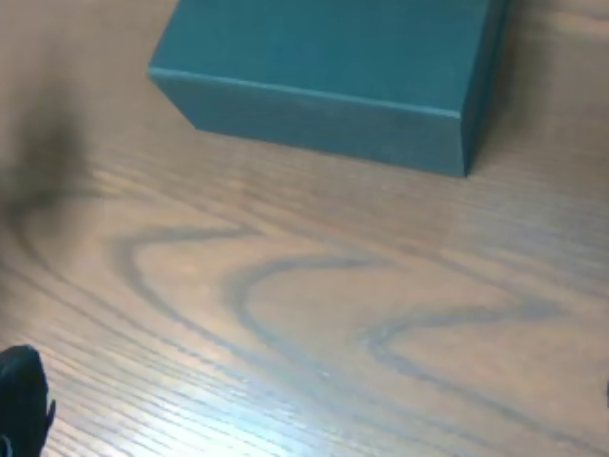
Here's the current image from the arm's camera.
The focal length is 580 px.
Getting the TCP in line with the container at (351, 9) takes 18 mm to the right and 18 mm up.
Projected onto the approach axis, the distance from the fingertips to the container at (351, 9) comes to 283 mm.
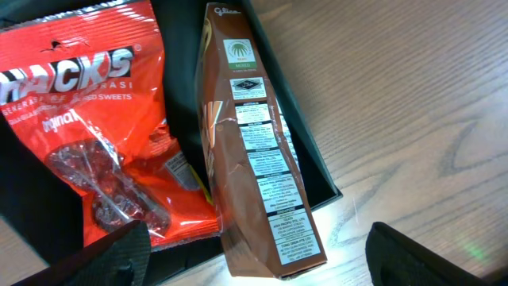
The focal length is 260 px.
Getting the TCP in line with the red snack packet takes 98 mm to the left and 21 mm up.
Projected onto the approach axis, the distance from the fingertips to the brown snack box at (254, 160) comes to 36 mm.
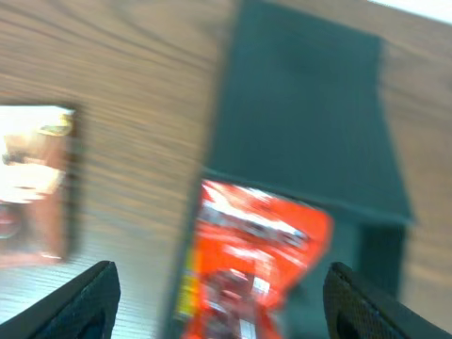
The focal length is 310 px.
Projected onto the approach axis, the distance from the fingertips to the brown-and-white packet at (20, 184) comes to 171 mm.
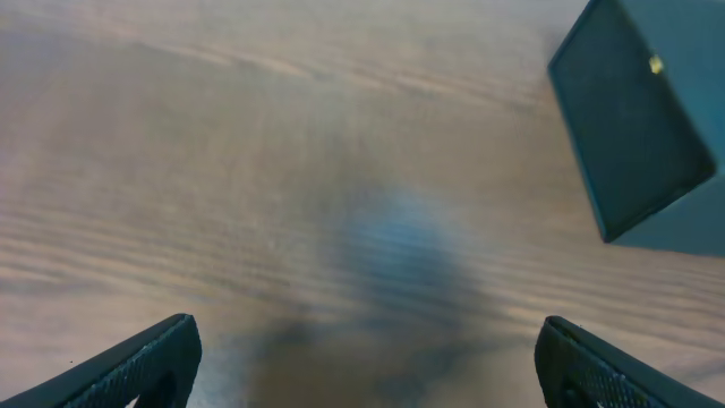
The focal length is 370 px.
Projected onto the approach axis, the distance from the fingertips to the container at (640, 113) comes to 154 mm.
